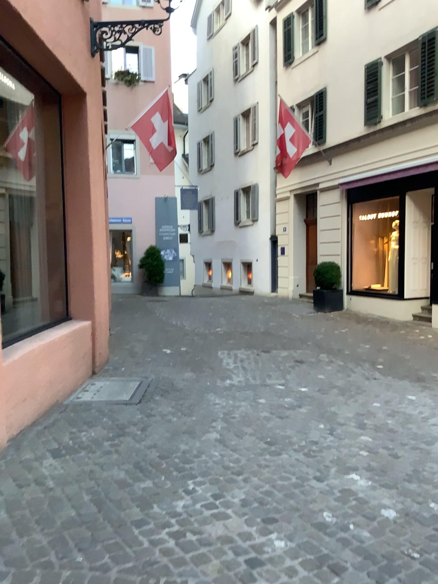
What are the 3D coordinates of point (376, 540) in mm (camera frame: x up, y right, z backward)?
(-1255, 779, -2393)

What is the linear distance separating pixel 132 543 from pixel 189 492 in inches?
22.8

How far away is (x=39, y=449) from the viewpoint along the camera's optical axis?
3324 millimetres

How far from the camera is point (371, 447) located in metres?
3.71

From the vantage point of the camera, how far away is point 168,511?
257 cm

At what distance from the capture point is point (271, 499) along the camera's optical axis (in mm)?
2754

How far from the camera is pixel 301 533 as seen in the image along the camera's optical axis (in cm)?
242

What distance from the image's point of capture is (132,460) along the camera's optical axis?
3189 millimetres

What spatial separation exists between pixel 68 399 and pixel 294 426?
6.95ft

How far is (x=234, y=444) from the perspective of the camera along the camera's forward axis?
3543 mm

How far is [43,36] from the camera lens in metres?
4.27

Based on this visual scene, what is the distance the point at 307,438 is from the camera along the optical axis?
3.79 metres

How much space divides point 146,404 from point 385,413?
227 centimetres

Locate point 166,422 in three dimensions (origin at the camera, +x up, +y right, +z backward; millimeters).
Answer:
(-1118, -422, -3986)

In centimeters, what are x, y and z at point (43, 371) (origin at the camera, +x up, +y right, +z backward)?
(-74, -149, -415)
